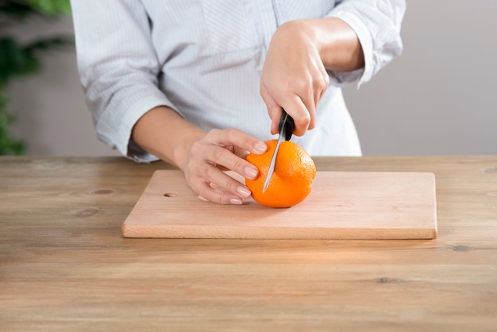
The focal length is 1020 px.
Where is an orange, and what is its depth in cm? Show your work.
Position in the image: (283, 175)
Opposite edges: (258, 202), (305, 150)
Apparent size = sqrt((305 - 258)**2 + (202 - 150)**2) = 70 px
True size ~ 8.0 cm
Depth = focal length * true size / apparent size = 1020 * 8.0 / 70 = 116.6 cm
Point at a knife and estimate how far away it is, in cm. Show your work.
Position in the image: (283, 137)
Opposite edges: (263, 192), (289, 115)
Apparent size = sqrt((289 - 263)**2 + (192 - 115)**2) = 81 px
True size ~ 9.6 cm
Depth = focal length * true size / apparent size = 1020 * 9.6 / 81 = 120.9 cm
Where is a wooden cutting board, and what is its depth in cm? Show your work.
Position in the image: (300, 220)
Opposite edges: (129, 215), (433, 206)
Apparent size = sqrt((433 - 129)**2 + (215 - 206)**2) = 304 px
True size ~ 34.7 cm
Depth = focal length * true size / apparent size = 1020 * 34.7 / 304 = 116.4 cm
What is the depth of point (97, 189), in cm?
128.4
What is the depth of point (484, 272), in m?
1.023
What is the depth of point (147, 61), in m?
1.451
